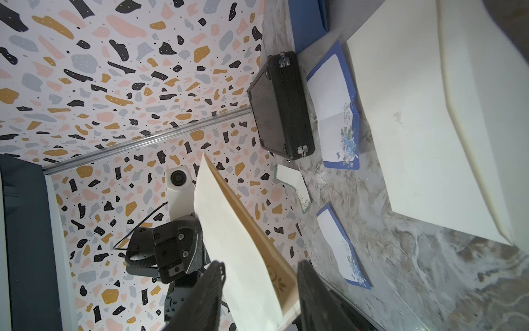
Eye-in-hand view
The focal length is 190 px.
The axial distance from the jaws to the orange-tan letter paper at column 276, row 275 is 8 mm.
The horizontal offset in the image from the tool tip to the orange-tan letter paper at column 276, row 275 is 9 mm right.
